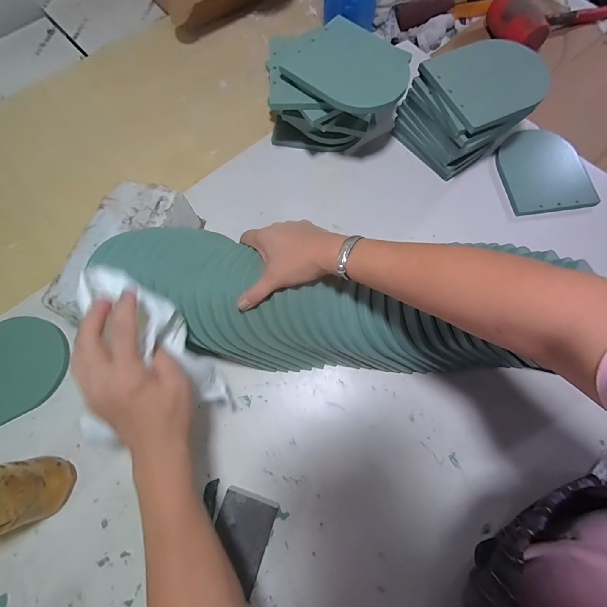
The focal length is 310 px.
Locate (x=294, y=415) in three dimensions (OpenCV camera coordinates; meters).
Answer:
(-0.011, 0.161, 0.454)

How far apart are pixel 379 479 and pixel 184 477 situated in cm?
26.6

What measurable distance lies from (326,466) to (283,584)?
143 mm

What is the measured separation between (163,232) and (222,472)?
0.332 metres

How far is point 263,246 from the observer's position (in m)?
0.376

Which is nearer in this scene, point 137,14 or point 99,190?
point 99,190

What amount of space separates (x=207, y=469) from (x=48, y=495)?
18.3 centimetres

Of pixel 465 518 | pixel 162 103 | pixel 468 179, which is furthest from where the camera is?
pixel 162 103

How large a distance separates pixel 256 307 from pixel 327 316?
0.283 ft

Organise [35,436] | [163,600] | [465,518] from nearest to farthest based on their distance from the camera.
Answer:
[163,600]
[465,518]
[35,436]

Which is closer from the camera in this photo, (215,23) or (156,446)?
(156,446)

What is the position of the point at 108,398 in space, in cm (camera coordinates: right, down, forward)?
(-16.1, 7.8, 26.9)

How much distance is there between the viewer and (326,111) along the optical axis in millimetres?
491

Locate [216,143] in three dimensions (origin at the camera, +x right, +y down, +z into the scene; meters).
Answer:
(-0.168, -0.313, 0.621)

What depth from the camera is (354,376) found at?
46.9 centimetres

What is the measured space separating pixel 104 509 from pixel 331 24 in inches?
30.80

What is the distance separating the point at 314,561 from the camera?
39.9 centimetres

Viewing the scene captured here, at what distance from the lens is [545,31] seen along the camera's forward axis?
0.649 m

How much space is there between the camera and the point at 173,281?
1.257 ft

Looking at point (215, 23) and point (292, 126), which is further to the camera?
point (215, 23)

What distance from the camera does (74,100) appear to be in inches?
24.41

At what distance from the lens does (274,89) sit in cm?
50.0

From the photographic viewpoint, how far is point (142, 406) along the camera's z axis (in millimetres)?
270
